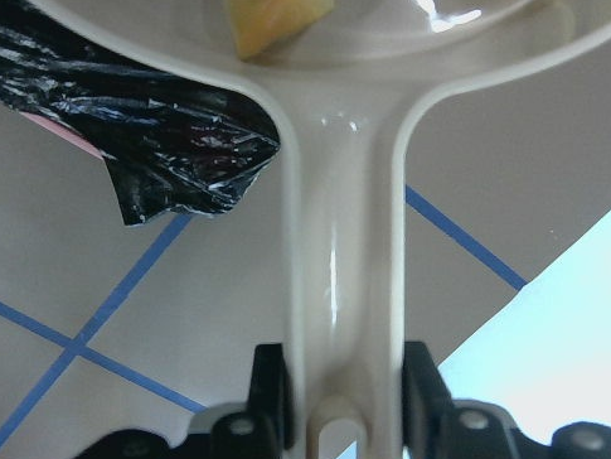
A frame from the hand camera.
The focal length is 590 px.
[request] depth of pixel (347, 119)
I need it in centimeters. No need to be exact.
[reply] 16
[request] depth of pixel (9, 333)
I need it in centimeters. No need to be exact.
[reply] 41
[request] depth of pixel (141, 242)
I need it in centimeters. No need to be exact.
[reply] 39
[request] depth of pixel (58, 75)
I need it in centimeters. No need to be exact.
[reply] 25
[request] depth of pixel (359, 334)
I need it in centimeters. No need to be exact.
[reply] 16
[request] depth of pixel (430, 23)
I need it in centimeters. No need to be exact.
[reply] 21
